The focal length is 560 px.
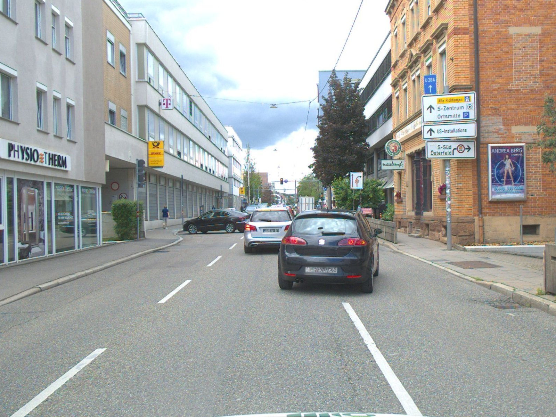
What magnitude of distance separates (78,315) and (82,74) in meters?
15.0

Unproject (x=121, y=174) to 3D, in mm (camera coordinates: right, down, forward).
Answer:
(-10387, -2126, 37735)

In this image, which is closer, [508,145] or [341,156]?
[508,145]

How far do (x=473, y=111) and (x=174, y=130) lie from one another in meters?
33.2

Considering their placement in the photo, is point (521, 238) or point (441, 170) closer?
point (521, 238)

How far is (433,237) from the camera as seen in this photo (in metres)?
22.2

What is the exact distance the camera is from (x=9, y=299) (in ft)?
35.6

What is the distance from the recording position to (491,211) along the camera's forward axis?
62.7 ft

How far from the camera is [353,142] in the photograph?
154ft

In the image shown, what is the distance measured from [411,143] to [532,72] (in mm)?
7695

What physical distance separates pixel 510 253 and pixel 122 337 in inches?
567

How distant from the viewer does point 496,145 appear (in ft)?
61.1

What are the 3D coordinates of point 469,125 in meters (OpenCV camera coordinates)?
(6.35, -2.62, 18.35)

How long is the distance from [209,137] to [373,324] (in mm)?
65771

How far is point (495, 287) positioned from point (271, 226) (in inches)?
341

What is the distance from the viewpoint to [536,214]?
62.6ft

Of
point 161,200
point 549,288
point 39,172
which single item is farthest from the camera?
point 161,200

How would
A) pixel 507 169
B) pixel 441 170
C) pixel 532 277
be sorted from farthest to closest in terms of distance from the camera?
pixel 441 170, pixel 507 169, pixel 532 277

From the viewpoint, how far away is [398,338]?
21.9 ft

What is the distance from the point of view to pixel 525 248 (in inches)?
717

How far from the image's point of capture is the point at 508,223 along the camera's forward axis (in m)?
19.1

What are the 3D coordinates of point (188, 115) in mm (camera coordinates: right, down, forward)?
(-8735, -8687, 55176)

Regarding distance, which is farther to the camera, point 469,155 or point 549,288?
point 469,155
